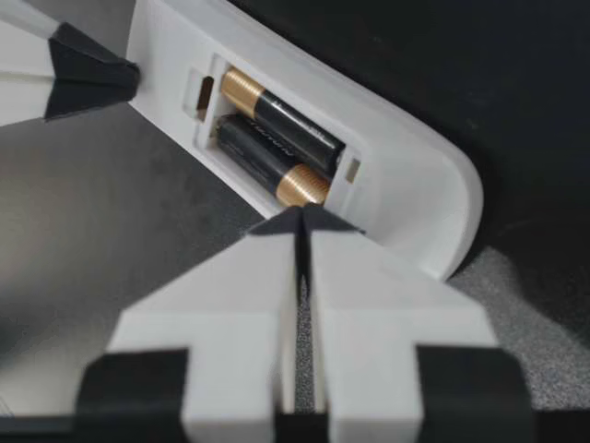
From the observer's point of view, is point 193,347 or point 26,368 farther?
point 26,368

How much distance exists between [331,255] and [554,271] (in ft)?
0.275

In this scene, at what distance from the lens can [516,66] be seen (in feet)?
0.473

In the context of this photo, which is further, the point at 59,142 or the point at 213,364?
the point at 59,142

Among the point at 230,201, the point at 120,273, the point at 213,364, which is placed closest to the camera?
the point at 213,364

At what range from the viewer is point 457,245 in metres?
0.154

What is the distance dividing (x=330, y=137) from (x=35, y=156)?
245mm

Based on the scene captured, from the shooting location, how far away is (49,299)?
0.369 m

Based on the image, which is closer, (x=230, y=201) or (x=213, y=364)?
(x=213, y=364)

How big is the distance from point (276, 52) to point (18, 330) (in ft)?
1.070

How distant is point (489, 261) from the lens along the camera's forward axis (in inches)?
6.27

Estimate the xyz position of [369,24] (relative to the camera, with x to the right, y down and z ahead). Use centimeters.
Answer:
(2.2, -6.0, 17.1)

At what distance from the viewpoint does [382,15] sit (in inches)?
6.59

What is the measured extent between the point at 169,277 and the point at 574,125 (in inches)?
7.34

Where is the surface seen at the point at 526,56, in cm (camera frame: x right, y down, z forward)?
(5.7, -4.2, 14.2)

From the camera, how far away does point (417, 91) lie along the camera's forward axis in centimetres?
16.4

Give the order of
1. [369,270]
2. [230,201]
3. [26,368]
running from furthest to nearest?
1. [26,368]
2. [230,201]
3. [369,270]

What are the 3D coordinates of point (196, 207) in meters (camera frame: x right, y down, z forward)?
(-0.040, -0.010, 0.245)

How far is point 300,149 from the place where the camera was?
0.557 feet

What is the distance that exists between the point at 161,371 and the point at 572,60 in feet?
0.396

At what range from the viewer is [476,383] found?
0.058 meters

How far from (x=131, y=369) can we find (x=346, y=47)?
14.1 centimetres

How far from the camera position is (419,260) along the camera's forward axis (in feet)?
0.527
